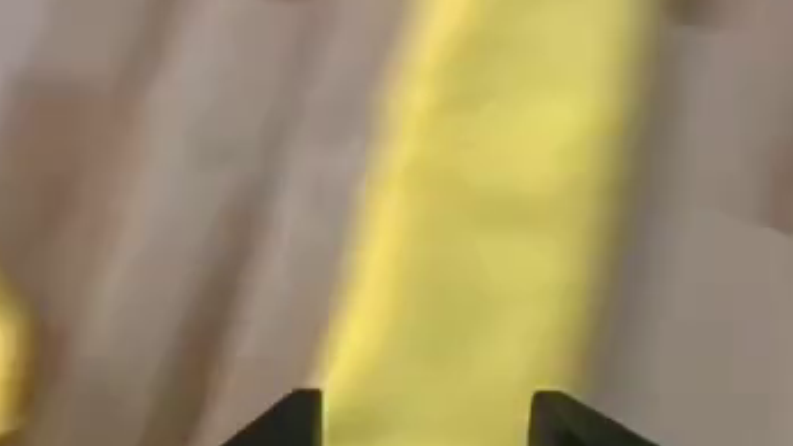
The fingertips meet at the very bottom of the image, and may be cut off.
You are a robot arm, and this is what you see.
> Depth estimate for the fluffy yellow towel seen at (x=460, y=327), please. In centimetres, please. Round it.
22 centimeters
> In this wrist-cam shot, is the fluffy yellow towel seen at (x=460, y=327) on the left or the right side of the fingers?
Right
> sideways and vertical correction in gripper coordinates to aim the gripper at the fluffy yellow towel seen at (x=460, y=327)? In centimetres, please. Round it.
2 centimeters right / 3 centimeters down
